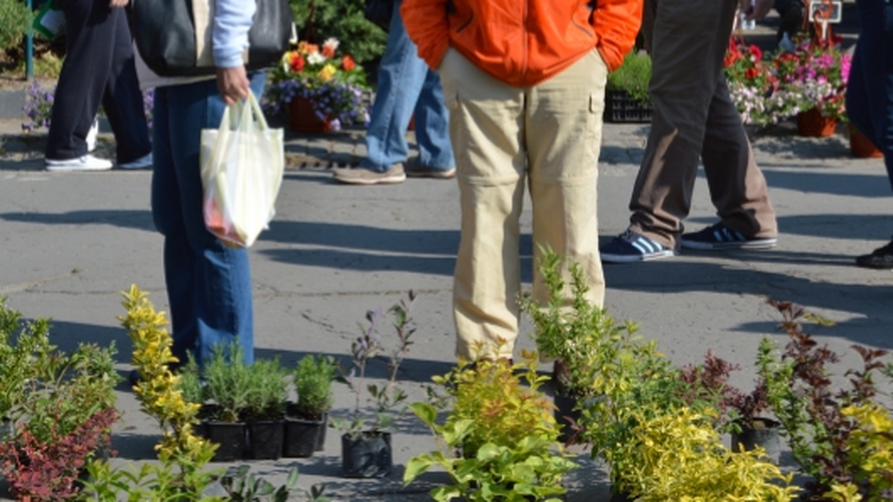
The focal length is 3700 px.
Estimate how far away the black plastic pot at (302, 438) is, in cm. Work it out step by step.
Edges: (283, 435), (325, 435)
Actual span ≈ 11.0 cm
Span in the image = 325 − 283 = 42 px
Distance from the camera = focal length × actual span ÷ span in the image = 3700 × 11.0 ÷ 42 = 969.0 cm
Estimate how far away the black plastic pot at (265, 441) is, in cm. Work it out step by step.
Edges: (265, 419), (265, 459)
Actual span ≈ 10.3 cm
Span in the image = 459 − 419 = 40 px
Distance from the camera = focal length × actual span ÷ span in the image = 3700 × 10.3 ÷ 40 = 952.8 cm
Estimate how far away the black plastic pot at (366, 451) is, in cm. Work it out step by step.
Edges: (341, 453), (392, 453)
Actual span ≈ 12.8 cm
Span in the image = 392 − 341 = 51 px
Distance from the camera = focal length × actual span ÷ span in the image = 3700 × 12.8 ÷ 51 = 928.6 cm
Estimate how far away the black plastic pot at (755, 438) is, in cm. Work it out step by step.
Edges: (731, 440), (780, 440)
Actual span ≈ 12.2 cm
Span in the image = 780 − 731 = 49 px
Distance from the camera = focal length × actual span ÷ span in the image = 3700 × 12.2 ÷ 49 = 921.2 cm
